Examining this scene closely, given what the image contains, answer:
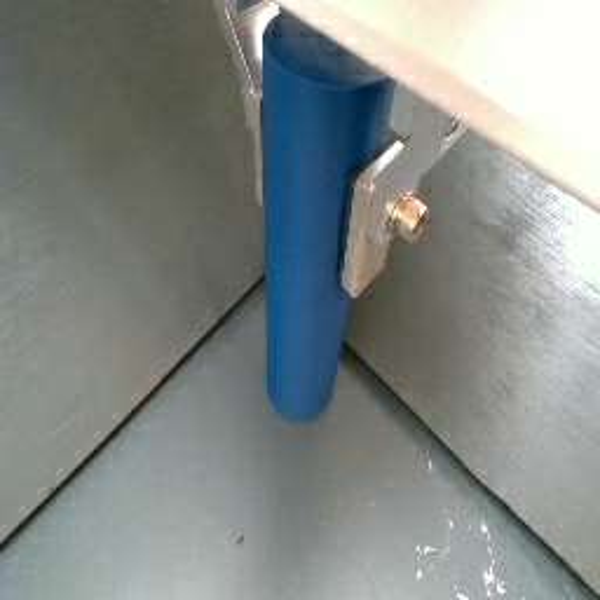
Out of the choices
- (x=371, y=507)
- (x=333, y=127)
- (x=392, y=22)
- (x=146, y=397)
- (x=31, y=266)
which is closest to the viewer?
(x=392, y=22)

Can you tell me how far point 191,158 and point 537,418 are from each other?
21.3 centimetres

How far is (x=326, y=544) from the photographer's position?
0.600ft

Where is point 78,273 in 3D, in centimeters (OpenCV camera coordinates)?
(-10.8, -1.1, 18.3)

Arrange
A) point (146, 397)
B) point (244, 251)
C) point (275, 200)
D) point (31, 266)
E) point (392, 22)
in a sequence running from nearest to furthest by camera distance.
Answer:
1. point (392, 22)
2. point (275, 200)
3. point (31, 266)
4. point (146, 397)
5. point (244, 251)

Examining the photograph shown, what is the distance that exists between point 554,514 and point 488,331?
7.2 cm

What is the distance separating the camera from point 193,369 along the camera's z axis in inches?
8.78

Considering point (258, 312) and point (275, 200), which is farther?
point (258, 312)

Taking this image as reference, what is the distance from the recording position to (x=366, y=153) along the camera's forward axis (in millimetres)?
123

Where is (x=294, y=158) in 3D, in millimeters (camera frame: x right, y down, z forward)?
(0, -36, 122)

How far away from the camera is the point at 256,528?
184 millimetres

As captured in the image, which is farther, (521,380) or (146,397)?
(146,397)

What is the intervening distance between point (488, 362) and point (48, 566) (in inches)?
9.04

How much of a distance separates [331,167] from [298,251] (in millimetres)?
31

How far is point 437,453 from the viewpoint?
20.7 cm

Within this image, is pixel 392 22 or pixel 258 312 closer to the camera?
pixel 392 22

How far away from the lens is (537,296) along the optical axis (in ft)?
0.59

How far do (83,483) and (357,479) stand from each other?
144 mm

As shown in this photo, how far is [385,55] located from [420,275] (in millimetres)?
146

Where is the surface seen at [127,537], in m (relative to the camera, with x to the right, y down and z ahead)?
(-0.081, 0.087, 0.179)

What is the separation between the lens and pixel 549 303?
0.18 m

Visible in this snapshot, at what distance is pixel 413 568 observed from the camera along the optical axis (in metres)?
0.18

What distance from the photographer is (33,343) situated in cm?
17.3
